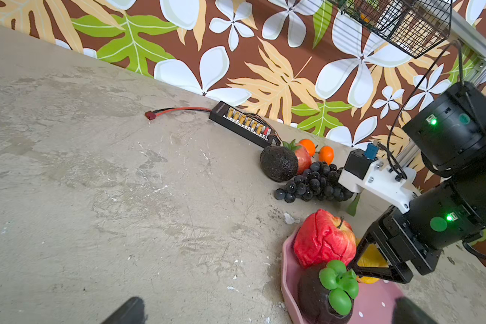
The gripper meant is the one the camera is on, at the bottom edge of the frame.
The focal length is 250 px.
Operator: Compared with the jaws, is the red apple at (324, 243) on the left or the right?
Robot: That's right.
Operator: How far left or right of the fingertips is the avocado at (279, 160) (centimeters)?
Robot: Approximately 1.8 centimeters to the right.
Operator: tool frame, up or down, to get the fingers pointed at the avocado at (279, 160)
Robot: You'd move down.
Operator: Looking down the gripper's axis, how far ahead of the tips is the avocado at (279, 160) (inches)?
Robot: The avocado at (279, 160): 12.9 inches.
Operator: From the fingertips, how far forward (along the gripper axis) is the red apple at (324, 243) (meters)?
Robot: About 0.164 meters along the axis.
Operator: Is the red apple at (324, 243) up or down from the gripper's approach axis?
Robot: You'd move down.
